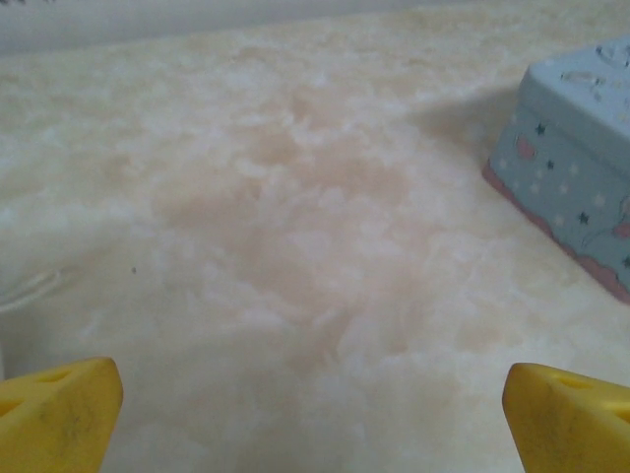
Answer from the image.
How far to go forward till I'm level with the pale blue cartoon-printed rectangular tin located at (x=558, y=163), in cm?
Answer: Approx. 13.9cm.
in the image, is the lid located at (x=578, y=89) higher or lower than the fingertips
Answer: Higher.
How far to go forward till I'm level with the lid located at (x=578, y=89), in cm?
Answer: Approx. 14.3cm.
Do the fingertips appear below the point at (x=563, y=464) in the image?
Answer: No.
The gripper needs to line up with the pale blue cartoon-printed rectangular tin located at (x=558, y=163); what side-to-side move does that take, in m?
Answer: Right 0.135m.
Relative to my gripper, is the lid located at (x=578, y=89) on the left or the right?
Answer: Right.
